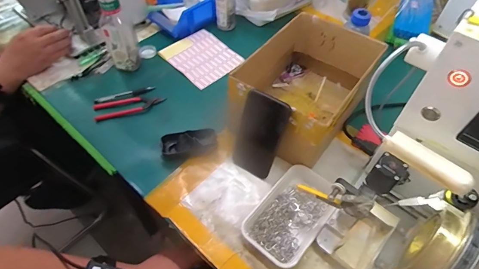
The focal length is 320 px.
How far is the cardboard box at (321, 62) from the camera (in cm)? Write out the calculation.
Edge pixels: (361, 33), (280, 158)
True size parallel to the image plane ≈ 29.5 cm
Apparent size = √((361 - 280)² + (158 - 33)²) = 149 px
Distance from the camera = focal length × true size / apparent size = 320 × 29.5 / 149 = 63.4 cm
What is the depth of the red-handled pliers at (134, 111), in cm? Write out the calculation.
Edge pixels: (95, 121), (166, 99)
True size parallel to the image plane ≈ 16.0 cm
Apparent size = √((166 - 95)² + (121 - 99)²) = 74 px
Distance from the camera = focal length × true size / apparent size = 320 × 16.0 / 74 = 69.2 cm
